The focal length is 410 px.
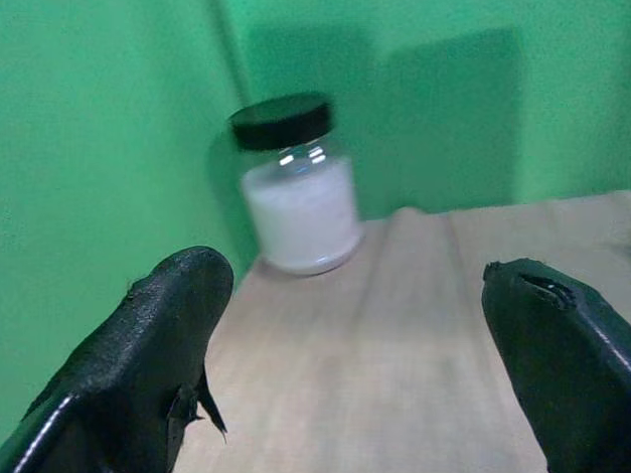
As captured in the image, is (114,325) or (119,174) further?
(119,174)

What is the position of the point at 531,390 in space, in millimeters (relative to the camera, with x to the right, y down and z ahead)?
(43, 30, 80)

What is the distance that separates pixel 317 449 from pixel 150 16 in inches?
14.16

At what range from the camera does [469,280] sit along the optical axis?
358 millimetres

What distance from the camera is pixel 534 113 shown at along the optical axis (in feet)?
1.299

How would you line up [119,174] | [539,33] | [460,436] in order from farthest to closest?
[539,33] → [119,174] → [460,436]

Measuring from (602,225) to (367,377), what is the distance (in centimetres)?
27.3

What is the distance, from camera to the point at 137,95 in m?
0.325

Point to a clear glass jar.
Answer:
(299, 191)

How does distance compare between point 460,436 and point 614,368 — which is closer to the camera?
point 614,368

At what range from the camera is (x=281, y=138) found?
13.65 inches

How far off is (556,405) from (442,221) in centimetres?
38.8

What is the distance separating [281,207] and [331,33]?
178mm

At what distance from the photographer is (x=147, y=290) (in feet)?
0.243

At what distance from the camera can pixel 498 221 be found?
423 millimetres

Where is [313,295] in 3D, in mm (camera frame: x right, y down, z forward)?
(-2, 55, 386)

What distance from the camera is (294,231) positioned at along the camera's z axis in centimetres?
39.0

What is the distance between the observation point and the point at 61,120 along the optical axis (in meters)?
0.266
